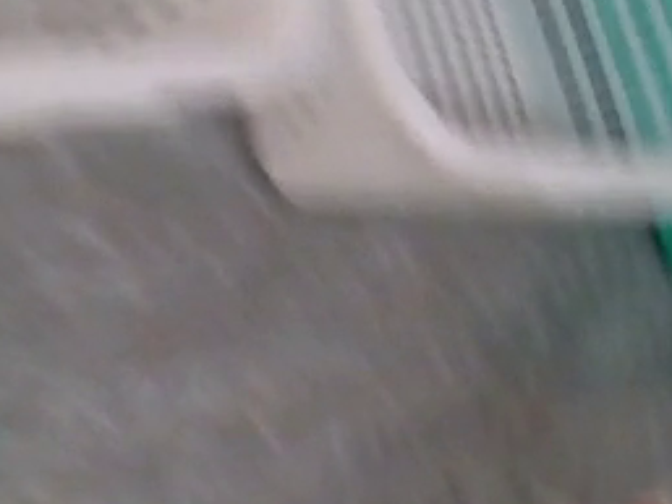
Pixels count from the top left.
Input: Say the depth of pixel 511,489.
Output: Around 42.8 cm.
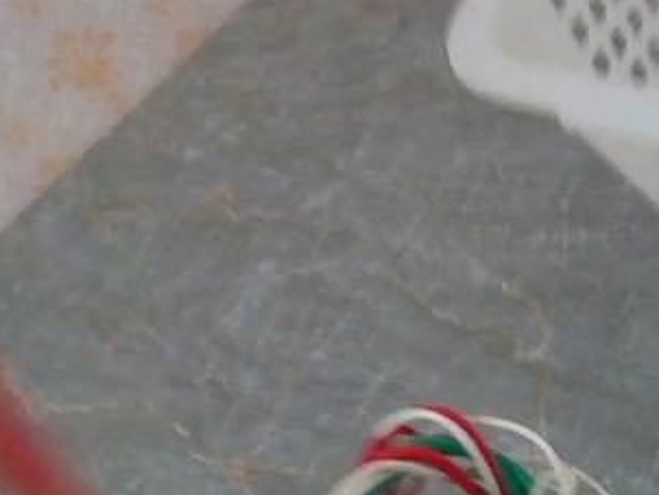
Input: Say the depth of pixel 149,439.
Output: Around 37.1 cm.
